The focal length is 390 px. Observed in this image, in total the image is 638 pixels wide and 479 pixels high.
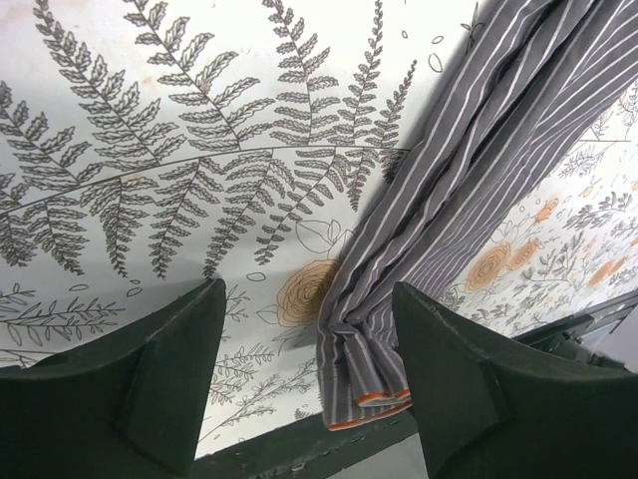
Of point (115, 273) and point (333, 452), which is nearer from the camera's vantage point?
point (115, 273)

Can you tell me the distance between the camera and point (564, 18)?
5.69 inches

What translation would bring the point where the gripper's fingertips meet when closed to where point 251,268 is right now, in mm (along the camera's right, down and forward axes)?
(-22, -8, 6)

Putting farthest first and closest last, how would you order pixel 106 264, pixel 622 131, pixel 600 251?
1. pixel 600 251
2. pixel 622 131
3. pixel 106 264

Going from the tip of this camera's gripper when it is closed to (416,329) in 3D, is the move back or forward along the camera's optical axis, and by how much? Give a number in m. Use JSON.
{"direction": "back", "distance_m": 0.034}

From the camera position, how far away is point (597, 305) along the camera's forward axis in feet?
1.702

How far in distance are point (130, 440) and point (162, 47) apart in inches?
3.50

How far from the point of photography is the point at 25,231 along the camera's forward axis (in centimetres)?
10.4

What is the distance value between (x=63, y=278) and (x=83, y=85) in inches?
2.30

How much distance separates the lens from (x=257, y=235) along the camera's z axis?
0.147m

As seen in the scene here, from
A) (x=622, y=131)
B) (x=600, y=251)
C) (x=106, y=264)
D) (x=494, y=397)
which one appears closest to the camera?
(x=494, y=397)

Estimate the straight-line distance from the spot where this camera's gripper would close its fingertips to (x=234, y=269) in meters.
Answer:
0.029

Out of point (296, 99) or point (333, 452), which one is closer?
point (296, 99)

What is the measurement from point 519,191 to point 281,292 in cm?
13.4

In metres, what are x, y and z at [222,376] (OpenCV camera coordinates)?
(-0.042, 0.064, 0.186)

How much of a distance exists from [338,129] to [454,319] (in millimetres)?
75

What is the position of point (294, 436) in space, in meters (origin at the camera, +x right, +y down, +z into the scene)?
(-0.011, 0.132, 0.266)

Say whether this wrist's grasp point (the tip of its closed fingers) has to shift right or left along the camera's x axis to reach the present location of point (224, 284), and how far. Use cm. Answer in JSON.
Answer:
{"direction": "left", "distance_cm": 3.2}

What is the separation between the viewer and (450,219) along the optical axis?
17.8 centimetres

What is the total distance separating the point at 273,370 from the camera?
0.675ft

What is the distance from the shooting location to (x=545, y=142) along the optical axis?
187 millimetres

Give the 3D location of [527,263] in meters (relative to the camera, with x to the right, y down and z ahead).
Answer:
(0.168, 0.016, 0.302)

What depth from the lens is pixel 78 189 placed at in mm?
105

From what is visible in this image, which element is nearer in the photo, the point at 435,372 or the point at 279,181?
the point at 435,372

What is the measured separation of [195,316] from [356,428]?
24.9cm

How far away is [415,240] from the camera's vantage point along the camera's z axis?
18.3 centimetres

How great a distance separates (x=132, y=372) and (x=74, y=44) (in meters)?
0.073
